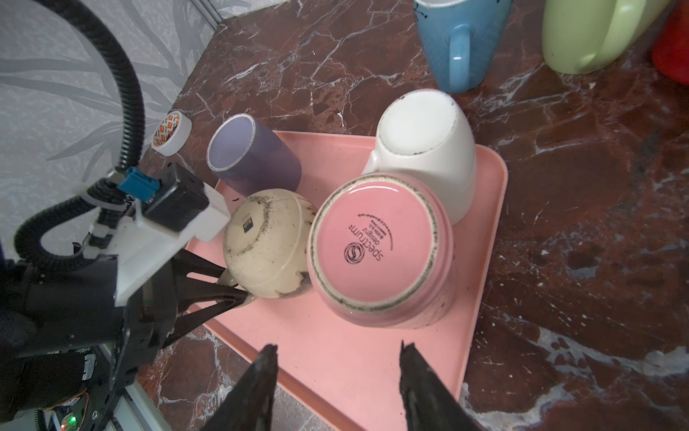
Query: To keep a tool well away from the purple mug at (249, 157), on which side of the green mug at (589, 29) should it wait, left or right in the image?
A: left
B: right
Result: B
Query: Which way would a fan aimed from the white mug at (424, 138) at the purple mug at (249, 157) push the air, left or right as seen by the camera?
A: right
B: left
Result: B
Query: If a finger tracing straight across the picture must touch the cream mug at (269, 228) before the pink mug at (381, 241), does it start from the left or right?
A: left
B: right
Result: A
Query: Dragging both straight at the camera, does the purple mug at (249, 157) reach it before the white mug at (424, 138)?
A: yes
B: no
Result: B
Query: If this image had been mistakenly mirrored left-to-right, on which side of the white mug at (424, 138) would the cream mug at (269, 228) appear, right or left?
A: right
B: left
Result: A
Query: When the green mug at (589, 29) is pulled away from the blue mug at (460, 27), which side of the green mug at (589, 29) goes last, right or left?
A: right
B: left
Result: B
